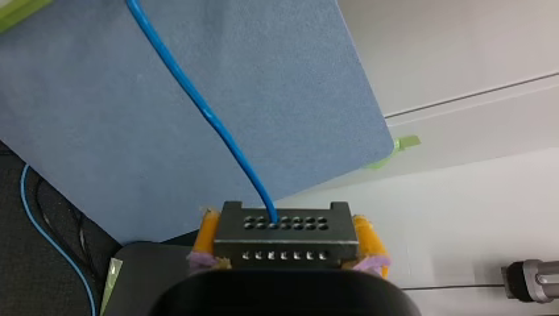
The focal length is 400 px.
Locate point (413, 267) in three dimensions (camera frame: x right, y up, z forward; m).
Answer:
(0.276, -0.207, 0.831)

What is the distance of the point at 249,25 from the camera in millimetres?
606

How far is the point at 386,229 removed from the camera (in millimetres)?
880

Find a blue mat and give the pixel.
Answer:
(199, 86)

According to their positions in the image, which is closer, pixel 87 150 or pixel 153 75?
pixel 153 75

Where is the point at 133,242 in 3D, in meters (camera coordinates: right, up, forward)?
(-0.337, -0.169, 0.910)

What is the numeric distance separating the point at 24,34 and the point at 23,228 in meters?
0.360

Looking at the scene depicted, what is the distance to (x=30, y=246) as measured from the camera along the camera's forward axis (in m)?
0.759

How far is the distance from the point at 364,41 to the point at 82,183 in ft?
2.000

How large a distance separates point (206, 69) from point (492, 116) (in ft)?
1.638

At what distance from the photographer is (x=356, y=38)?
656 mm

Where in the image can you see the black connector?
(284,231)

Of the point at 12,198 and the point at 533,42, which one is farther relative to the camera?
the point at 12,198

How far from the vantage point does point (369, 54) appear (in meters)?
0.667

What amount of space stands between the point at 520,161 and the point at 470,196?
11.8 cm

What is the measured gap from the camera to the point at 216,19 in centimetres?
60.0

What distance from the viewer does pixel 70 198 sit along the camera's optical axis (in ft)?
2.732

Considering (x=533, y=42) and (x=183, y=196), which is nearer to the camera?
(x=533, y=42)

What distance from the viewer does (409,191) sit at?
88.5cm
